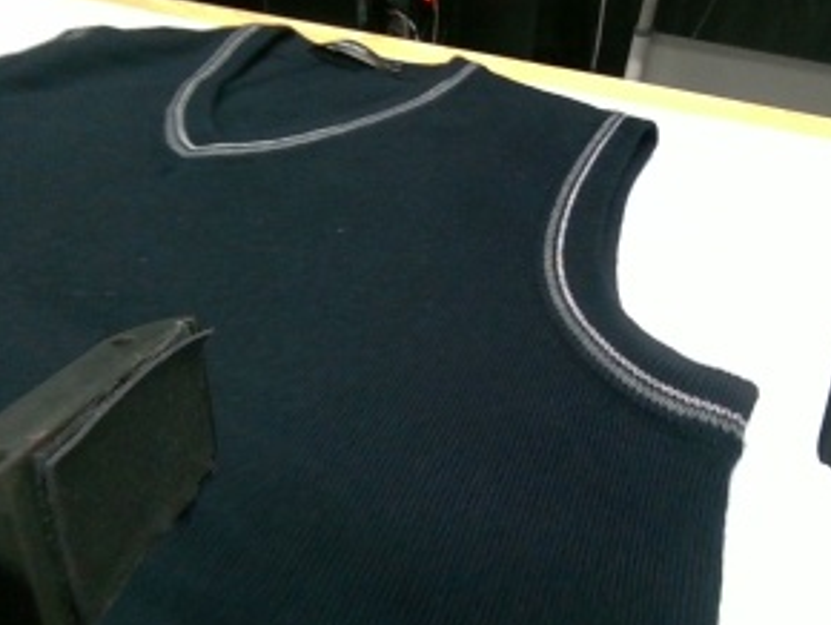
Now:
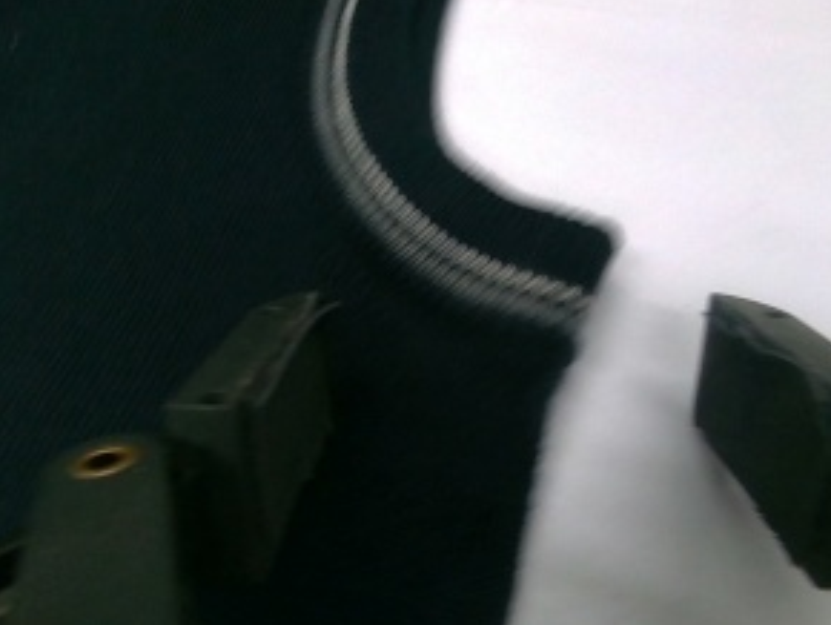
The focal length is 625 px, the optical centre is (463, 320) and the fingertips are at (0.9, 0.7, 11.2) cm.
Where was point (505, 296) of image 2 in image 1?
[698, 412]
